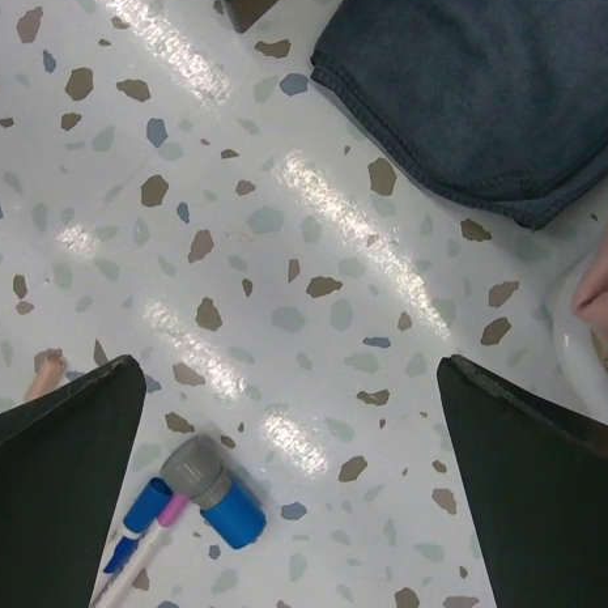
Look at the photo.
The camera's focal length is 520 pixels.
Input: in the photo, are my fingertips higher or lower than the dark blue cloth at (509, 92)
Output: lower
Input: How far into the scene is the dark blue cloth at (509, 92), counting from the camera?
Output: 28 centimeters
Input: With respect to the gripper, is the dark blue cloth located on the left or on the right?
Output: right
